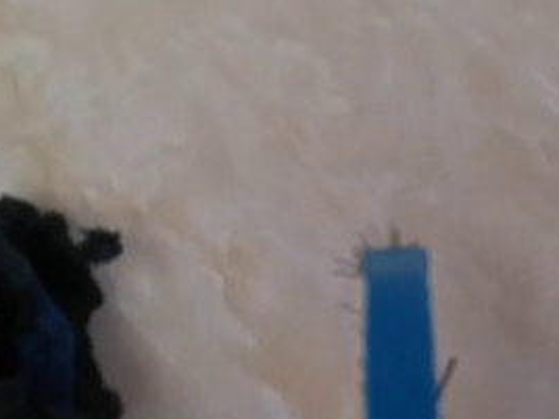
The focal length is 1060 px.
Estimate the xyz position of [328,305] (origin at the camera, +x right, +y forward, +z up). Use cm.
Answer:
(1.2, 25.0, -2.3)

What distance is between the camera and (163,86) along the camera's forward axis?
9.92 inches

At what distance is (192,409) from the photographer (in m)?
0.227

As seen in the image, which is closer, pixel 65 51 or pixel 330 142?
pixel 65 51

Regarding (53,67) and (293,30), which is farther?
(293,30)

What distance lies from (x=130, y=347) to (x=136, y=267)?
0.018 m

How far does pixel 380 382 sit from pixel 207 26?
15.7 cm

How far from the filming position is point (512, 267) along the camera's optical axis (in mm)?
278

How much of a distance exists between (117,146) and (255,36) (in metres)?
0.050

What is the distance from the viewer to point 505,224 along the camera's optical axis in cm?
28.2

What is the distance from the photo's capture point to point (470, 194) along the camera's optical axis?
0.919ft

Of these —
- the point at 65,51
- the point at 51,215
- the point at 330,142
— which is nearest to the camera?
the point at 51,215

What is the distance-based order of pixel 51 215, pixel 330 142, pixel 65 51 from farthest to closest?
pixel 330 142
pixel 65 51
pixel 51 215

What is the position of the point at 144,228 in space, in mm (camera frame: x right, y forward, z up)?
(-30, 237, -4)

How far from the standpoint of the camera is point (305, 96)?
268 mm

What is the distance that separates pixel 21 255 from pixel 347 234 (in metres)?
0.086

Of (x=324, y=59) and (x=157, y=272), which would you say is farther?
(x=324, y=59)

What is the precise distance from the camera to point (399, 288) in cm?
13.1

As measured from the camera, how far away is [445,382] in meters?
0.256

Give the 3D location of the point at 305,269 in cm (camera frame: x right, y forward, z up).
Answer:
(0.6, 25.1, -1.4)

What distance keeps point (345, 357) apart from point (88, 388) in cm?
6.9

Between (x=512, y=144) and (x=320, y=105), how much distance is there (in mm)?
60

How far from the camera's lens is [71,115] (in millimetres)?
239
